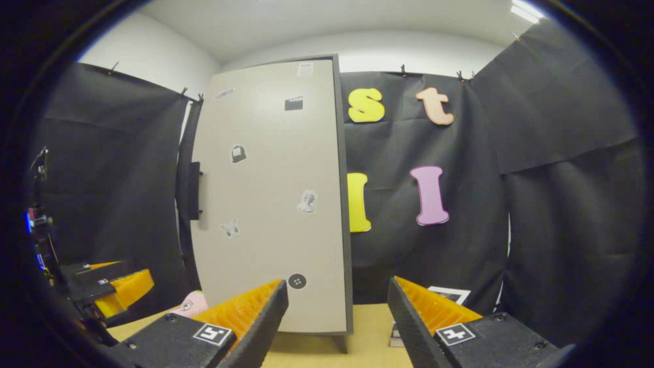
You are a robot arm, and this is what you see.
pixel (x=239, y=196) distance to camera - 0.445 meters
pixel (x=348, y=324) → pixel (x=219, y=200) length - 0.456 meters
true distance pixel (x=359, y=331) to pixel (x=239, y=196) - 0.676 meters
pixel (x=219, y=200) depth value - 0.448 meters
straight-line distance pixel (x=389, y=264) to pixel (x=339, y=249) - 0.587 meters
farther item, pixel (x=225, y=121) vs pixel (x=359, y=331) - Pixel (x=359, y=331)
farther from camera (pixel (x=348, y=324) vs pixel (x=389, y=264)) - Pixel (x=389, y=264)
